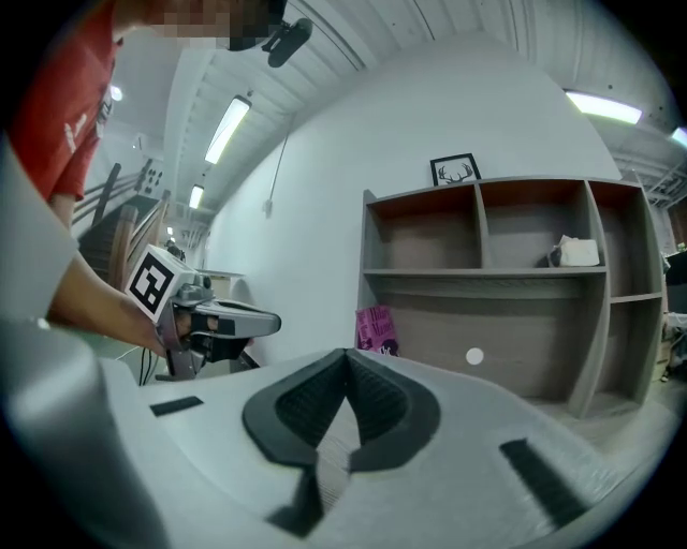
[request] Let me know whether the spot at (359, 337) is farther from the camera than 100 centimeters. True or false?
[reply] False.
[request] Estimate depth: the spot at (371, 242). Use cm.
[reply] 51.2 centimeters.
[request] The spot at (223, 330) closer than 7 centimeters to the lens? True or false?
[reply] False.
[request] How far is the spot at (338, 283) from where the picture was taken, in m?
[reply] 0.698 meters.
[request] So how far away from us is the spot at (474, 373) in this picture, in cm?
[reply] 34.2 centimeters.
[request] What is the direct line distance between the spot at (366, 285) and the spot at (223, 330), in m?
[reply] 0.382 meters.
